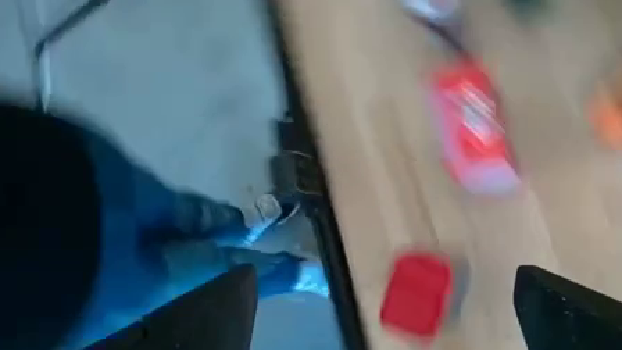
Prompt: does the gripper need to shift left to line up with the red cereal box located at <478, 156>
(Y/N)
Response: N.

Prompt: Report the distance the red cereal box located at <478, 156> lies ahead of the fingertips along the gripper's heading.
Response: 187 millimeters.

